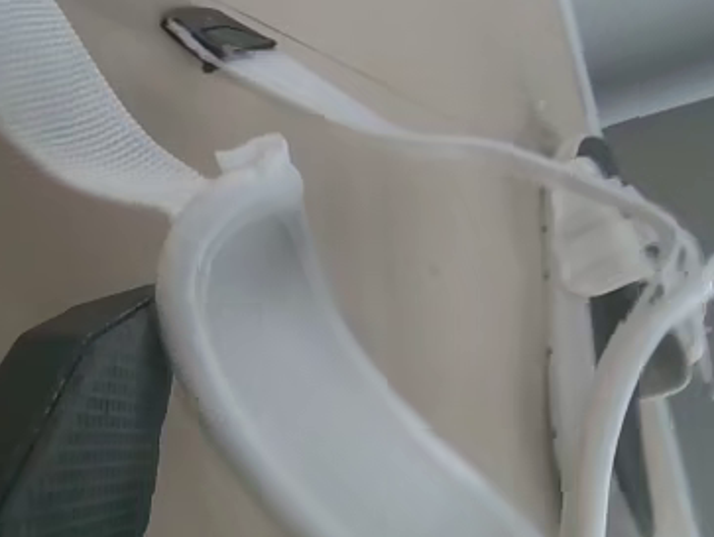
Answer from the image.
What's the depth of the spot at pixel [547, 410] in this frame?
a: 30.6 inches b: 14.9 inches c: 7.3 inches
-> b
Length of the straight line joining the spot at pixel [301, 335] and the spot at pixel [65, 48]?
a: 11.3 inches b: 2.5 inches c: 5.4 inches d: 1.2 inches
-> b
Which lies at a shorter distance from the camera: the spot at pixel [65, 48] or the spot at pixel [193, 311]?
a: the spot at pixel [65, 48] b: the spot at pixel [193, 311]
-> b
depth check: the spot at pixel [138, 482] vs the spot at pixel [225, 63], which is farther
a: the spot at pixel [138, 482] b: the spot at pixel [225, 63]
-> b
Give the depth of the spot at pixel [288, 307] relative to the camera.
a: 2.2 inches b: 4.4 inches
-> b
What's the camera's distance to the spot at pixel [301, 335]?
a: 4.5 inches b: 2.8 inches c: 1.7 inches
-> a
Q: distance between the spot at pixel [138, 482] and the spot at pixel [193, 311] in inches?
-> 0.8 inches.
